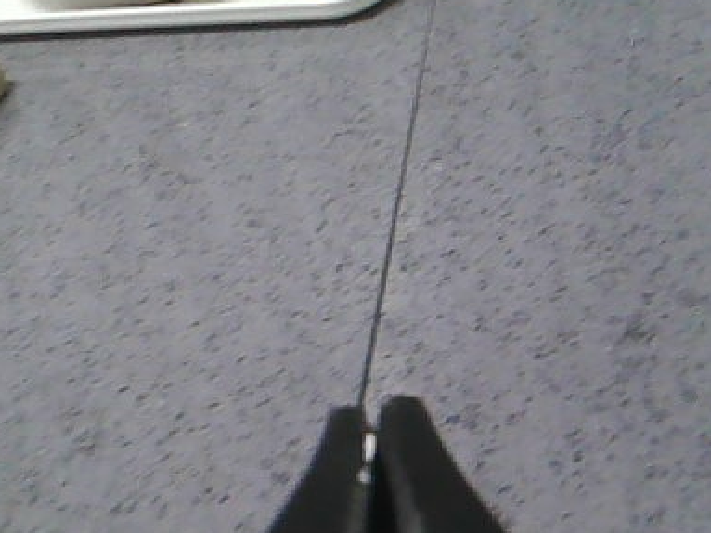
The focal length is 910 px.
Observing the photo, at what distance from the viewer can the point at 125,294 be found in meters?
0.343

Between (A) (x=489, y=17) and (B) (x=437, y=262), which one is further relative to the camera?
(A) (x=489, y=17)

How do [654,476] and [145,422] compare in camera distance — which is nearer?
[654,476]

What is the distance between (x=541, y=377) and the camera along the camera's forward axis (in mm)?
286

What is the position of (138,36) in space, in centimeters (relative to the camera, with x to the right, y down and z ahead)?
(-11.5, -12.2, 48.1)

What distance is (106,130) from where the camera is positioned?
42.1 cm

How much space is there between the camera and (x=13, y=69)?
476 mm

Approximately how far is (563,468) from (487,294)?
0.232ft

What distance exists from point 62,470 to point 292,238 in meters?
0.115

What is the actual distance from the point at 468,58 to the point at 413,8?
0.057m

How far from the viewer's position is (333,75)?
423 mm

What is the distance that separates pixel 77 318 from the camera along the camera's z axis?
339mm

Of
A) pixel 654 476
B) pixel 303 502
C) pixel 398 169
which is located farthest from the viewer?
pixel 398 169

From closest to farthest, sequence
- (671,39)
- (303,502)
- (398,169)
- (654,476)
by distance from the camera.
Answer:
(303,502) → (654,476) → (398,169) → (671,39)

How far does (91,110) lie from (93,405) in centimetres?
18.0

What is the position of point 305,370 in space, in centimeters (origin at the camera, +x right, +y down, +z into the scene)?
(-1.6, 3.4, 30.3)

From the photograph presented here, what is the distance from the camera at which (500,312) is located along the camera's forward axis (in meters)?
0.307

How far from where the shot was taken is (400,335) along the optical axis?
12.09 inches

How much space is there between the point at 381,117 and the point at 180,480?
0.597ft

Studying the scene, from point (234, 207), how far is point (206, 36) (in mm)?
142

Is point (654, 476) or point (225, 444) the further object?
point (225, 444)

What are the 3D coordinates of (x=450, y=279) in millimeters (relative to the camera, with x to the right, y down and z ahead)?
(33, 5, 320)

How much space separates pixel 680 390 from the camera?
27.4cm
